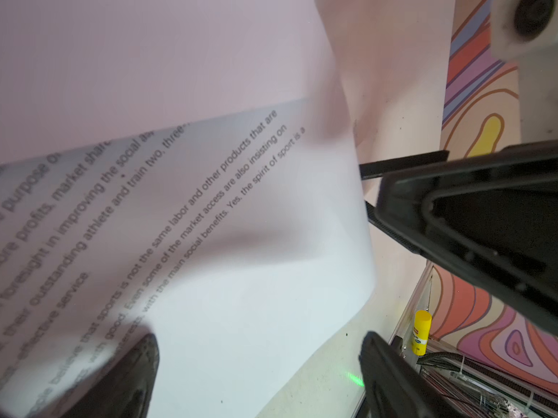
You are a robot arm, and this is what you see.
Query: What's the left-right separation from the fingertips to the curled sheet at (246, 298)? Use a full sentence.
Result: The sideways correction needed to align the end effector with the curled sheet at (246, 298) is 4 mm to the left.
Query: By how much should the gripper move forward to bring its tips level with the curled sheet at (246, 298)? Use a full sentence.
Result: Along the tool axis, the curled sheet at (246, 298) sits beyond the tool tip by 28 mm.
